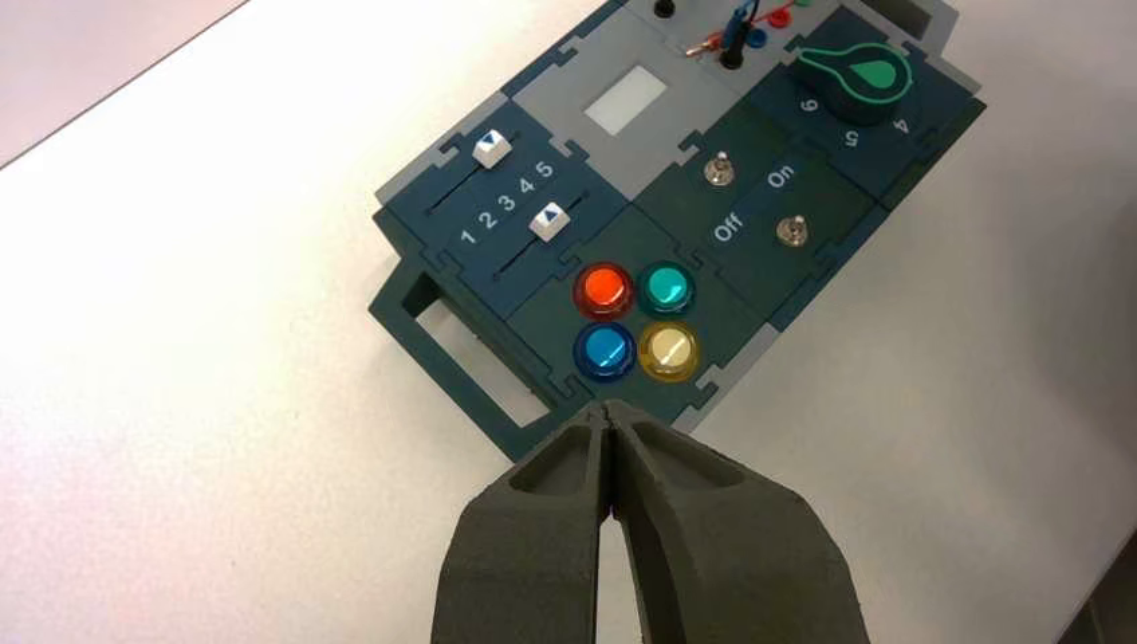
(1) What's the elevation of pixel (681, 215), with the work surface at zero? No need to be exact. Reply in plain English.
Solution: Relative to the work surface, the height of pixel (681, 215) is 9 cm.
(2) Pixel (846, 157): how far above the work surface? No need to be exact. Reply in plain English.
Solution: Pixel (846, 157) is 9 cm above the work surface.
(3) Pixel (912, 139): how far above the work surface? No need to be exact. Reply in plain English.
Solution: Measured up from the work surface, pixel (912, 139) is at 9 cm.
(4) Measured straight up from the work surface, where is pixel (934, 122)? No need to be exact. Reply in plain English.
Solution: Relative to the work surface, the height of pixel (934, 122) is 9 cm.
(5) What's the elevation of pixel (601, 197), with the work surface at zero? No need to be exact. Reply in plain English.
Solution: Relative to the work surface, the height of pixel (601, 197) is 9 cm.
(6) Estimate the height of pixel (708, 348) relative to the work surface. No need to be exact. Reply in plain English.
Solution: Pixel (708, 348) is 9 cm above the work surface.
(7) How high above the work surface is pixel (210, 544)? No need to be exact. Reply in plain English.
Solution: Pixel (210, 544) is 0 cm above the work surface.
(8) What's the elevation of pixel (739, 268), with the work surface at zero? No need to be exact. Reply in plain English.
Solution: Relative to the work surface, the height of pixel (739, 268) is 9 cm.
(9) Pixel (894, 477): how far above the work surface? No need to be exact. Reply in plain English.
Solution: Pixel (894, 477) is 0 cm above the work surface.
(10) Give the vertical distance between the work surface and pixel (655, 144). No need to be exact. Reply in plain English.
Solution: Measured up from the work surface, pixel (655, 144) is at 9 cm.
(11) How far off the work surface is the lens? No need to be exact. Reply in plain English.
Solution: The camera is 38 cm above the work surface.
